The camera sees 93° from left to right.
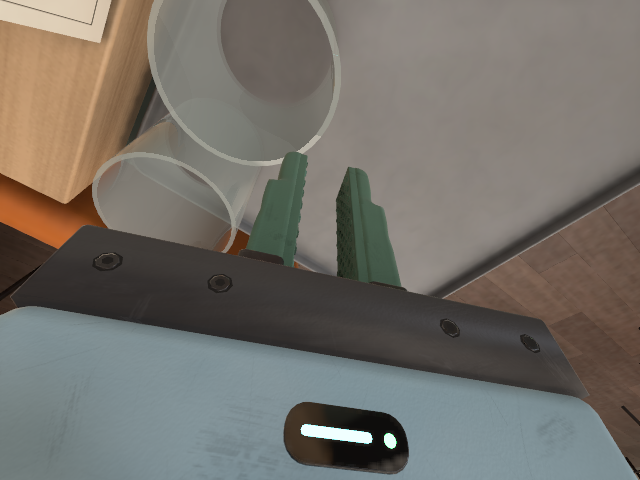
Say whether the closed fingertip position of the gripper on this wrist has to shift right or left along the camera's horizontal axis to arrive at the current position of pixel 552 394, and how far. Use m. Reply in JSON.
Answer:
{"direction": "right", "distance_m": 0.046}

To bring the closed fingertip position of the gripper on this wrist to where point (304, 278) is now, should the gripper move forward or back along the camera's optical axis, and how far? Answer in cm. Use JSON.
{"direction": "back", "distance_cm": 8.3}

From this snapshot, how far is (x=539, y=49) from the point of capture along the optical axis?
0.248 meters

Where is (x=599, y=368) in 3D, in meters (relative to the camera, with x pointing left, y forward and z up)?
(-1.909, 2.057, -0.878)

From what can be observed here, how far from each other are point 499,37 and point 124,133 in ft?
1.121

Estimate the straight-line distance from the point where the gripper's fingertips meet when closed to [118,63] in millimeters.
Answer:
170

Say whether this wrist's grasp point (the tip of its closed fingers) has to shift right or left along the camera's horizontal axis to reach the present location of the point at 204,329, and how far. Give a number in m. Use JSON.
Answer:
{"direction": "left", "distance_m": 0.021}

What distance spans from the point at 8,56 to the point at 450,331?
0.938 ft

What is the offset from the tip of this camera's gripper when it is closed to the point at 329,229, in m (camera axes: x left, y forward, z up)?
(-0.010, 0.226, -0.018)

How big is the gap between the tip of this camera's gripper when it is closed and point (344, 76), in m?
0.163

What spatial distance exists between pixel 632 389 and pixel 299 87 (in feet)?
10.838

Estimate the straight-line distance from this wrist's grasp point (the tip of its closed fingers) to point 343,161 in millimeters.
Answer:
176

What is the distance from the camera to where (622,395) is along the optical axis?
90.78 inches

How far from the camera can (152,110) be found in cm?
27.5

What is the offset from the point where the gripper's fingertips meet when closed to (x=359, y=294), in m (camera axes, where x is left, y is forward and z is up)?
(-0.007, -0.082, -0.043)

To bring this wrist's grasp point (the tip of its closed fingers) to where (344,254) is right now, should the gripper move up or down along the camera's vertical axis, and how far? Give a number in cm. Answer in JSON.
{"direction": "down", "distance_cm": 3.6}

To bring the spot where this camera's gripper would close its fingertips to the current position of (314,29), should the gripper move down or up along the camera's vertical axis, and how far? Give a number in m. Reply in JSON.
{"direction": "up", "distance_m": 0.139}

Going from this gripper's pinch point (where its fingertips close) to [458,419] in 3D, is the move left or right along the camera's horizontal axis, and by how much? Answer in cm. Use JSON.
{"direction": "right", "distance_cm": 2.2}

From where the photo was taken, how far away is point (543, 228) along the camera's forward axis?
359mm

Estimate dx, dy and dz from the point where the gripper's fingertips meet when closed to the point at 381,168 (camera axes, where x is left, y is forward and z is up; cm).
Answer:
(-6.4, 17.1, 4.5)
